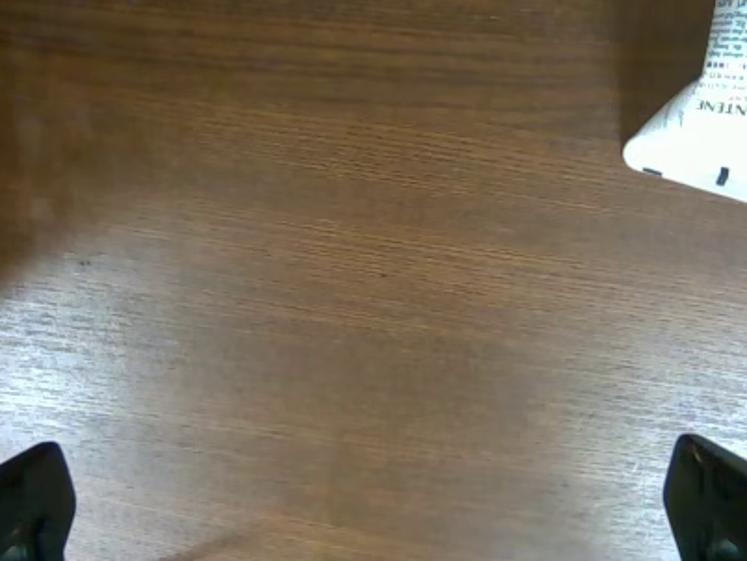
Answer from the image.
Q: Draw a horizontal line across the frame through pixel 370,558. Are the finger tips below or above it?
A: The finger tips appear above pixel 370,558 in the frame.
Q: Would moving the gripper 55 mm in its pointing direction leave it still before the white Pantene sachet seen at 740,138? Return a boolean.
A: true
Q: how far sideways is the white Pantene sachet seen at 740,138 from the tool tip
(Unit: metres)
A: 0.126 m right, roughly.
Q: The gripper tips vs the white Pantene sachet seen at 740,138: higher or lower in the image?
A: In the image, the gripper tips appear lower than the white Pantene sachet seen at 740,138.
